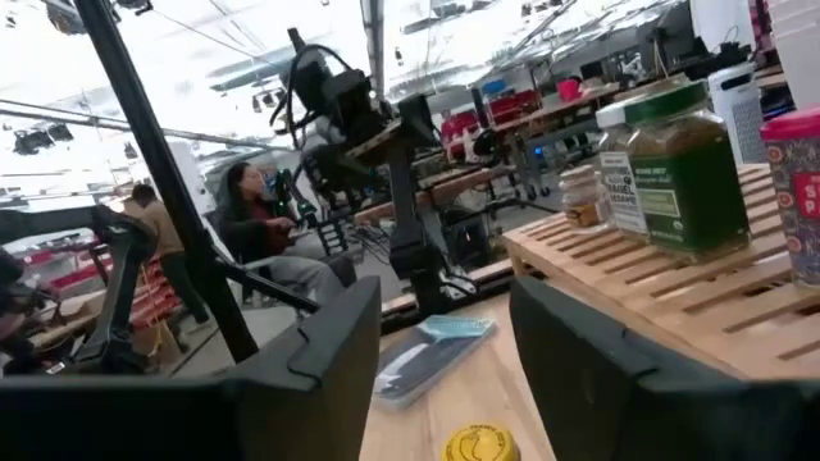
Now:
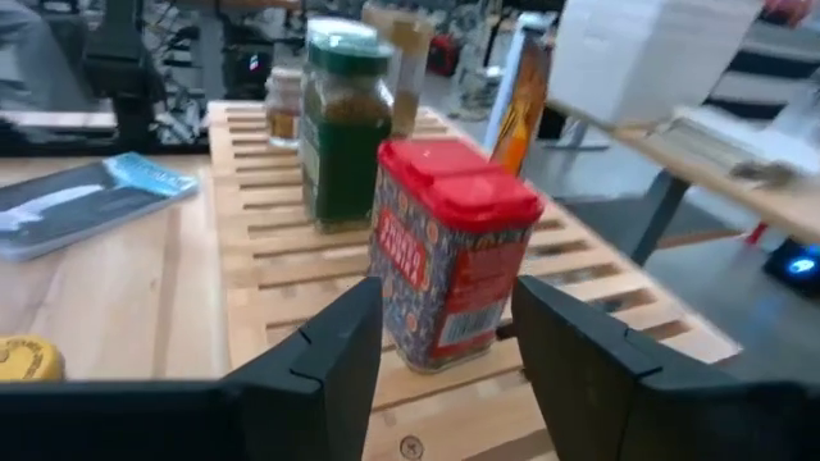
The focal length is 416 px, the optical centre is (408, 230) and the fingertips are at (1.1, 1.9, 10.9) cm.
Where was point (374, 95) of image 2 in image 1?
[702, 118]
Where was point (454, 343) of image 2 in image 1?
out of view
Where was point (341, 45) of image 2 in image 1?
[653, 94]
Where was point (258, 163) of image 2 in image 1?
[584, 248]
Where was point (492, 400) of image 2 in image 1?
out of view
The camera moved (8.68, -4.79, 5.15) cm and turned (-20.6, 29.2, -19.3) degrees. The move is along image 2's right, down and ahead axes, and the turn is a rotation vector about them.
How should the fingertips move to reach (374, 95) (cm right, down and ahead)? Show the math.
Match in image 1: (702, 118)
Lens distortion: small
With the camera's turn undone = (702, 118) rotated by (20.6, -29.2, 19.3) degrees = (511, 46)
Parallax in x = 511 - 374 = 137 px
Pixels from centre = 511 - 408 = 103 px
Depth = (focal length · move right - pixels from centre · move ahead) / parallax = (416 · 8.68 - 103 · 5.15) / 137 = (3610.88 - 530.45) / 137 = 3080.43 / 137 = 22.5 cm
Right of the camera = (x - centre x) · depth / focal length = (374 - 408) · 22.5 / 416 = -1.8 cm
Down from the camera = (y - centre y) · depth / focal length = (95 - 230) · 22.5 / 416 = -7.3 cm
Offset = (right, down, depth) - fingertips = (-1.8, -7.3, 22.5) - (1.1, 1.9, 10.9) = (-2.9, -9.2, 11.6) cm
Between the fingers? no
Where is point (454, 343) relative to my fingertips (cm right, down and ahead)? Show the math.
Match in image 1: out of view, so can't triangulate
Depth ≈ 17.4 cm
Right of the camera = (x - centre x) · depth / focal length = (454 - 408) · 17.4 / 416 = 1.9 cm
Down from the camera = (y - centre y) · depth / focal length = (343 - 230) · 17.4 / 416 = 4.7 cm
Offset = (right, down, depth) - fingertips = (1.9, 4.7, 17.4) - (1.1, 1.9, 10.9) = (0.8, 2.8, 6.5) cm
Between the fingers? no
